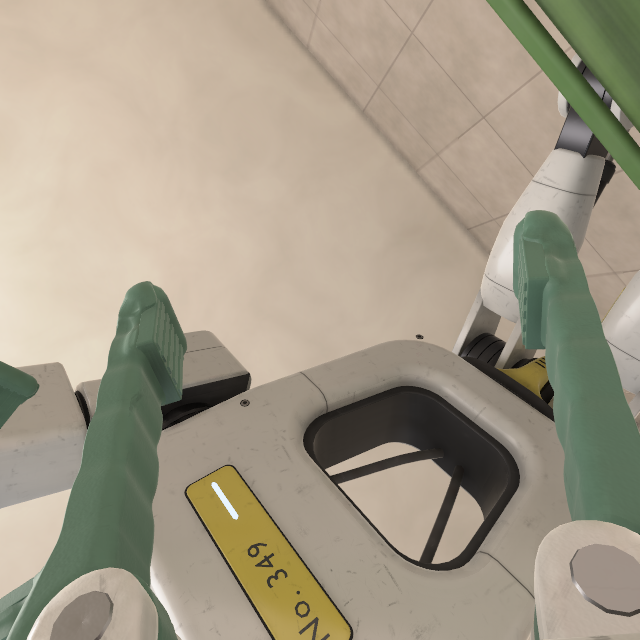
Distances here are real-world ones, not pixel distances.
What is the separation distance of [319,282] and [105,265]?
2.915 ft

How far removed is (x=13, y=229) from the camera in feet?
6.077

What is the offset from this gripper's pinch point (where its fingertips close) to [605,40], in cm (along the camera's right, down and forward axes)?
(18.8, -17.8, 14.4)

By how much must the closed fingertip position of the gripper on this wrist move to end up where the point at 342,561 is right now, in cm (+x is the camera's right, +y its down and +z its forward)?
(1.5, 24.2, 26.9)

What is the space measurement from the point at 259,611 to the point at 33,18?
2.324 m

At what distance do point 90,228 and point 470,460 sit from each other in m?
1.786

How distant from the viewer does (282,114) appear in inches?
80.44

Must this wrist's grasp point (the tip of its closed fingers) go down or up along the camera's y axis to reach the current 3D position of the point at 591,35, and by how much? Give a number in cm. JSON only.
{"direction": "up", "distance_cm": 18.4}

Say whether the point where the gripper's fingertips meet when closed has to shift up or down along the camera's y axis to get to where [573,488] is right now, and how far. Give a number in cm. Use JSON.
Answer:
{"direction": "down", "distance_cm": 4.5}

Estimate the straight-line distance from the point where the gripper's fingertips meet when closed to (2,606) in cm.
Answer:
18.0

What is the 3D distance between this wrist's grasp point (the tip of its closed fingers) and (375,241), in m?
1.989

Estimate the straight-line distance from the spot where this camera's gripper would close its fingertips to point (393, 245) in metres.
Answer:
2.013

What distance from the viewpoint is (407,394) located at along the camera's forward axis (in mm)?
674

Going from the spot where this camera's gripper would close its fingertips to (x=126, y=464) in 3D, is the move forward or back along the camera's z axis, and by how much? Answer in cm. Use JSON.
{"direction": "back", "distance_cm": 6.8}

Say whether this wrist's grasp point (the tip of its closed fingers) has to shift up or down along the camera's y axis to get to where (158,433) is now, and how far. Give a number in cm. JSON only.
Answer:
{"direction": "down", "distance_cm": 4.6}

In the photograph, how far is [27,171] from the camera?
1861 mm

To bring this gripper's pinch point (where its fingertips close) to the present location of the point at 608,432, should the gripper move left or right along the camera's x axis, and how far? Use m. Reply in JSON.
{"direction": "right", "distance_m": 0.045}

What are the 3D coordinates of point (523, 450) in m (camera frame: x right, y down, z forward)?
(0.249, 0.160, 0.576)

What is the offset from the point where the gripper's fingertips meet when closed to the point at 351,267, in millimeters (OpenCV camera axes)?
(134, -222, 1924)

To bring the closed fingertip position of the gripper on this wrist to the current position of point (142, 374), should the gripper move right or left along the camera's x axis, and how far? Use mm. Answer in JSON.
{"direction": "left", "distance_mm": 59}
